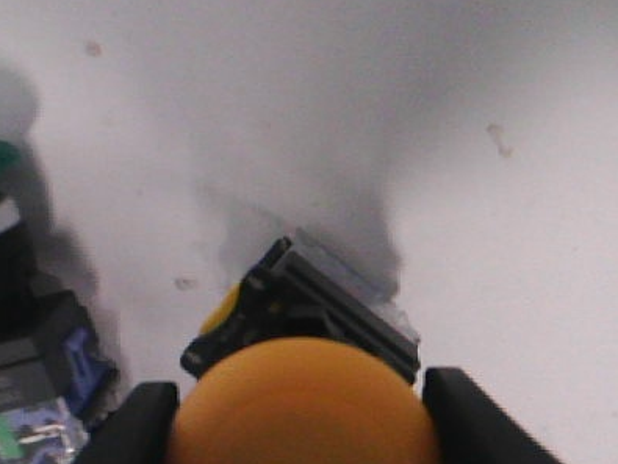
Operator: Which of the point at (201,413) and the point at (163,52) is at the front, depth-wise?
Robot: point at (201,413)
Operator: Camera distance of the point at (521,192) (meters)? No need to be exact.
Robot: 0.18
Operator: Looking at this photo, what's the depth of the point at (74,71) (meters)? No need to be exact.
Robot: 0.18
